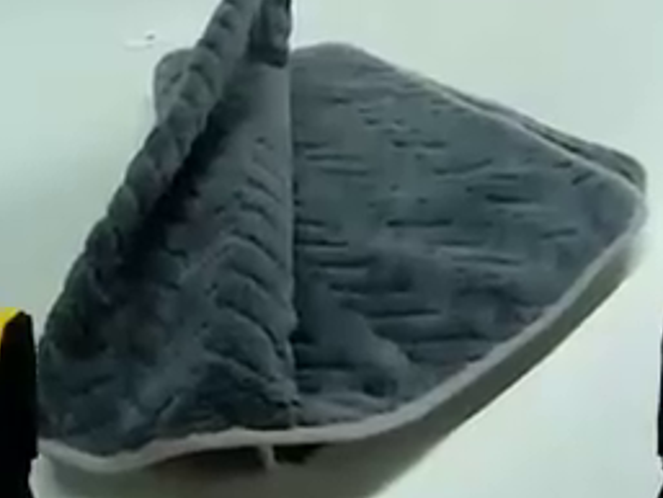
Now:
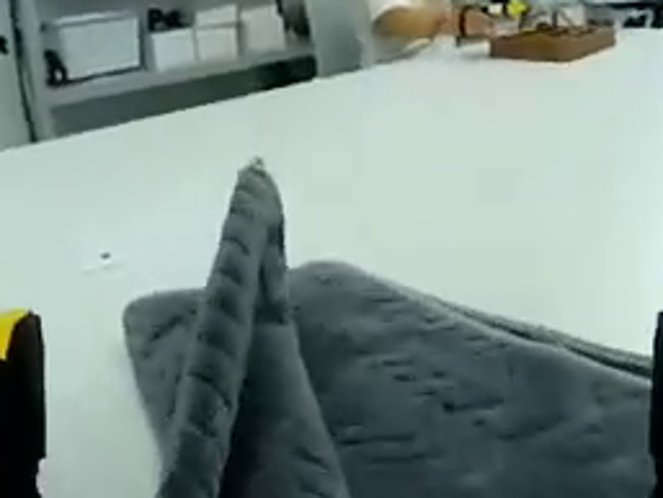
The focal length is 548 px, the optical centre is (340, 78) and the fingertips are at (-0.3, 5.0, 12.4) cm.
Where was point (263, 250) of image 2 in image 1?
out of view
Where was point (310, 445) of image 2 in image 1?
[269, 139]
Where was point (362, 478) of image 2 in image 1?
[310, 181]
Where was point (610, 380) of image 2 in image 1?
[544, 149]
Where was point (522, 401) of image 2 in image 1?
[460, 148]
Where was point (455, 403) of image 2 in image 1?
[403, 141]
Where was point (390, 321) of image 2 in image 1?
[373, 83]
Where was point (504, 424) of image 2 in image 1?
[439, 161]
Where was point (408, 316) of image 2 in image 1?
[390, 82]
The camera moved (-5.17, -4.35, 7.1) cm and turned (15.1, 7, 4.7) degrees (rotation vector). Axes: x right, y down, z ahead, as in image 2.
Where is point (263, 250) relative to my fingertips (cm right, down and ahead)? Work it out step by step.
Match in image 1: out of view, so can't triangulate
Depth by eye ≈ 26.0 cm
Right of the camera ≈ -3.8 cm
Down from the camera ≈ 8.5 cm
Offset = (right, down, depth) − fingertips = (-3.8, 8.5, 26.0) − (-0.3, 5.0, 12.4) = (-3.5, 3.5, 13.6) cm
Would closing now pinch that exact spot? no
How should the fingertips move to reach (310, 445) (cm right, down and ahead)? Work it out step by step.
Match in image 1: (269, 139)
Lens distortion: too large to triangulate
Depth by eye ≈ 18.9 cm
Right of the camera ≈ -1.2 cm
Down from the camera ≈ 15.1 cm
Offset = (right, down, depth) − fingertips = (-1.2, 15.1, 18.9) − (-0.3, 5.0, 12.4) = (-0.9, 10.1, 6.5) cm
Would closing now pinch that exact spot? no
